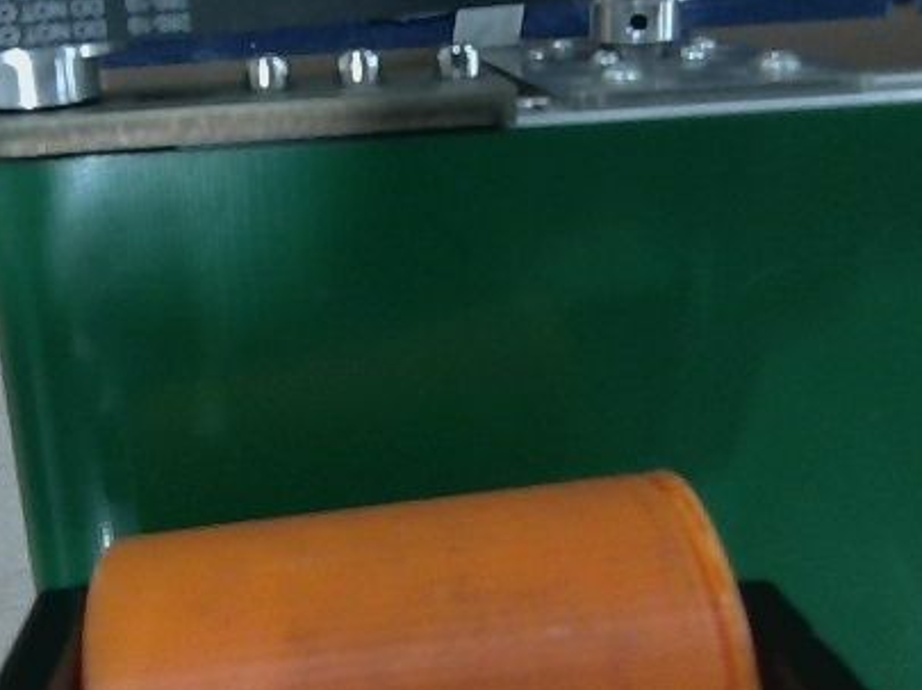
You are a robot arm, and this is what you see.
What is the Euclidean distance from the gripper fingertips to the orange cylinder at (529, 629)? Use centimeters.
3.8
